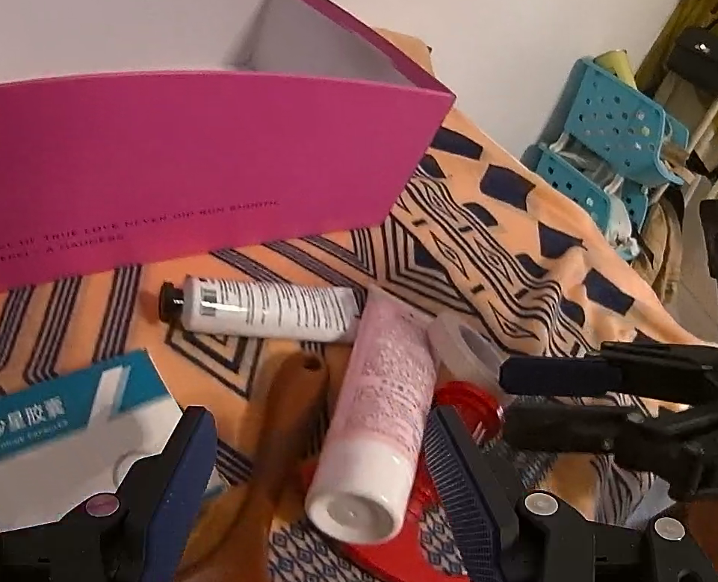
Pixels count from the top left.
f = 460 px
<question>So how far away from us is the spot at pixel (24, 200) in this picture in cm? No need to be exact.</question>
<answer>14 centimeters</answer>
<question>Give me the range from the camera to the spot at pixel (421, 411). (Unit: cm) No need to be exact.</question>
<answer>18 centimeters</answer>
<question>How far off is the spot at pixel (300, 339) from whoever took this picture in cm? No need to be exact.</question>
<answer>22 centimeters</answer>
<question>How far back from the lens is the spot at pixel (366, 92) in cm? No need to be exact.</question>
<answer>21 centimeters</answer>
